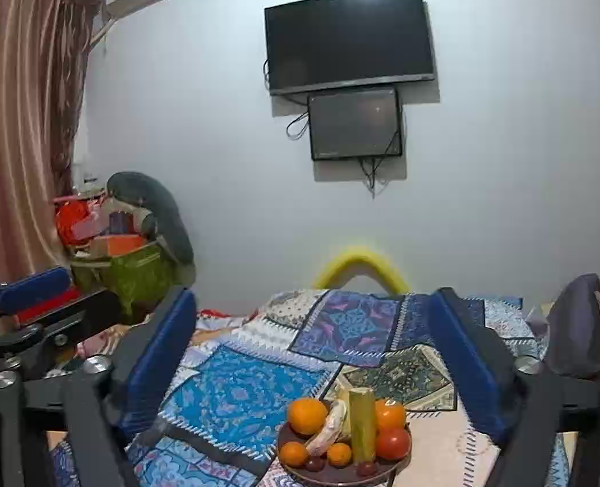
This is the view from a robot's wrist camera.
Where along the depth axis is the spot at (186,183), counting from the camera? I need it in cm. Depth: 181.1 centimeters.
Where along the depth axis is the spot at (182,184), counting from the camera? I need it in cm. Depth: 181.9 centimeters.
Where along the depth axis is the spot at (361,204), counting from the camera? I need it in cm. Depth: 156.2 centimeters.
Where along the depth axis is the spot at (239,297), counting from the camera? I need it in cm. Depth: 188.3 centimeters.
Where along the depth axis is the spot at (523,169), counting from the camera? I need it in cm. Depth: 129.2 centimeters.
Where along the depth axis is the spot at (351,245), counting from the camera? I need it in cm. Depth: 162.6 centimeters.
